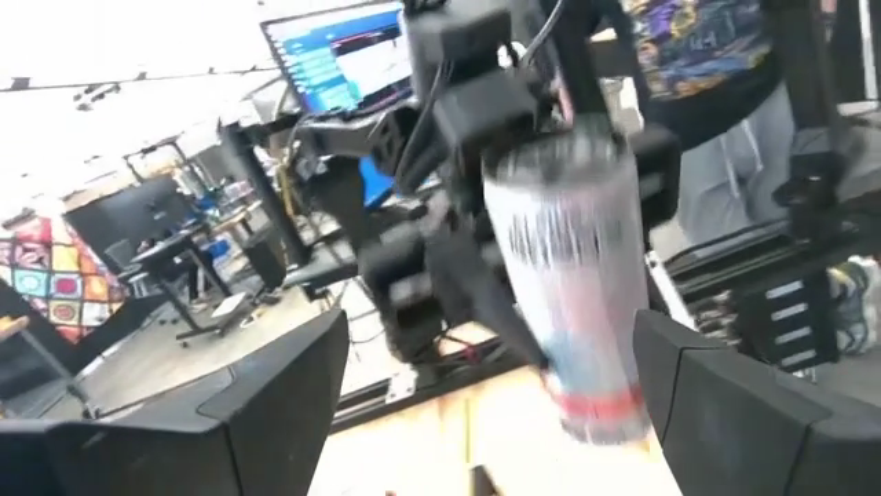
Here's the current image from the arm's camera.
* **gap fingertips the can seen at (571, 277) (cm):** 6
